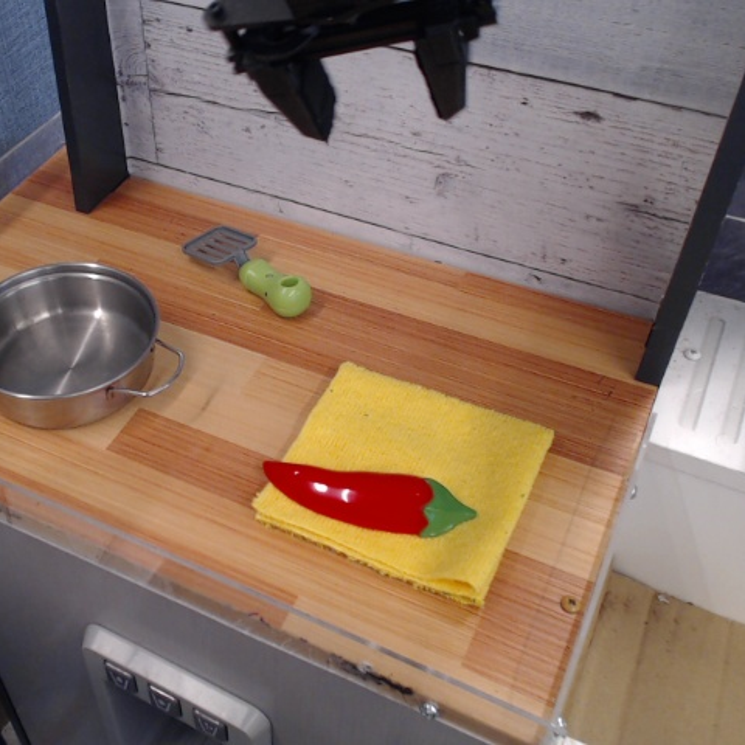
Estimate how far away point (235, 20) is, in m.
0.344
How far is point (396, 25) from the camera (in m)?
0.335
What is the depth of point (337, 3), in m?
0.321
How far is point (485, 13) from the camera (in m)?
0.323
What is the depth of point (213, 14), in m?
0.350
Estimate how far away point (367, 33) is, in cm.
34.1
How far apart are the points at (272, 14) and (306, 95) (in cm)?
4.2
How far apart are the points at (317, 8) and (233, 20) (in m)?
0.036
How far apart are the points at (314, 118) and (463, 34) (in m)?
0.068
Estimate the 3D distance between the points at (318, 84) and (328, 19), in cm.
5.9
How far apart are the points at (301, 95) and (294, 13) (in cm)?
4.3
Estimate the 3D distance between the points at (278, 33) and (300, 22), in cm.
2.8
